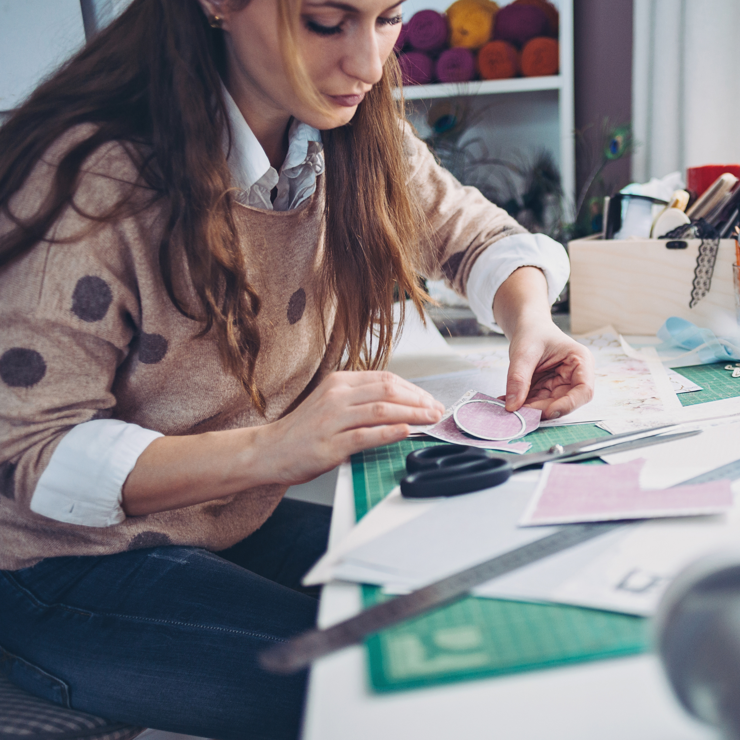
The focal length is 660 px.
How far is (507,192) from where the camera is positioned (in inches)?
63.6

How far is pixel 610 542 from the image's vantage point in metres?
0.41

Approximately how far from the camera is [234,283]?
26.7 inches

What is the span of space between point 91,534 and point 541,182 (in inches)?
48.0

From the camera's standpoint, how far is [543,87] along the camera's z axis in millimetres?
1397

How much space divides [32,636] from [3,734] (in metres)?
0.10

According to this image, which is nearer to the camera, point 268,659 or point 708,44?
point 268,659

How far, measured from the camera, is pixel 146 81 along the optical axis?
2.19 feet

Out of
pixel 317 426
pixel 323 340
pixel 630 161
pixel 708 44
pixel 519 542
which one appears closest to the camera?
pixel 519 542

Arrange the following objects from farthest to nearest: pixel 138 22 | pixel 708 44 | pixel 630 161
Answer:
1. pixel 630 161
2. pixel 708 44
3. pixel 138 22

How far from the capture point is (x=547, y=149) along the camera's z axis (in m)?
1.61

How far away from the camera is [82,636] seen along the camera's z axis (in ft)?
1.98

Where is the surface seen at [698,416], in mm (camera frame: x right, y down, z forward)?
(315, 45, 639)

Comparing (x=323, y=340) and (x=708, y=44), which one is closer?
(x=323, y=340)

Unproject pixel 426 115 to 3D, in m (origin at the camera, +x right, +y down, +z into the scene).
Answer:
(0.13, -0.59, 1.55)

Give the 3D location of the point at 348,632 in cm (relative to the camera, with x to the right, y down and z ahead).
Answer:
(-1, 13, 33)

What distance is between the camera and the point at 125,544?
669mm

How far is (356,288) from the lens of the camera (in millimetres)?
812

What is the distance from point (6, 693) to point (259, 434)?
0.33 m

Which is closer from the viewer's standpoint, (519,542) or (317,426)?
(519,542)

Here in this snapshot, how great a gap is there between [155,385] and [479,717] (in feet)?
1.65

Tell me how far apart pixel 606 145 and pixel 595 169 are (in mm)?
127

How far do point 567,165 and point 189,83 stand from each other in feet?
3.47
